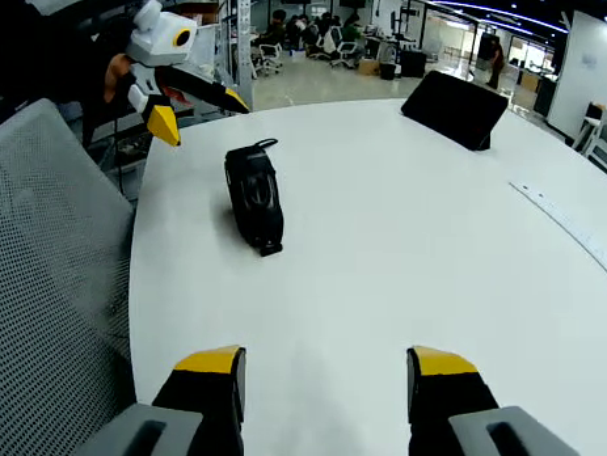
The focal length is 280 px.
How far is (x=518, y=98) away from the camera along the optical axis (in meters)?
3.63

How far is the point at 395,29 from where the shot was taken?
424.1 centimetres

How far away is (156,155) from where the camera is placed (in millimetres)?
459

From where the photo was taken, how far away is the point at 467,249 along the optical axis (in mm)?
281

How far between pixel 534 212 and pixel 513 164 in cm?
17.8

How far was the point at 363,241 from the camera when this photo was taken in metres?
0.29

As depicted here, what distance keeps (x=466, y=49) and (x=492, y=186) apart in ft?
19.75

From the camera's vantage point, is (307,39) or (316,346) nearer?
(316,346)

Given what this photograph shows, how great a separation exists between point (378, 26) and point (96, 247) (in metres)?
5.72

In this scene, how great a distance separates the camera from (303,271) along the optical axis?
26.4 centimetres

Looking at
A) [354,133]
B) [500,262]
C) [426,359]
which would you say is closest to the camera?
[426,359]

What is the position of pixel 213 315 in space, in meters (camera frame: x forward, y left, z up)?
(0.227, 0.079, -0.076)

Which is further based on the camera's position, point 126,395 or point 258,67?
point 258,67

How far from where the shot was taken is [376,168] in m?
0.41

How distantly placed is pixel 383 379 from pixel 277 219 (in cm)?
17.7

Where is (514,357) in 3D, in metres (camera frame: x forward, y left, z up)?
(0.179, -0.189, -0.120)

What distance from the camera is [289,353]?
0.666ft

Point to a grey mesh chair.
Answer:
(7,291)
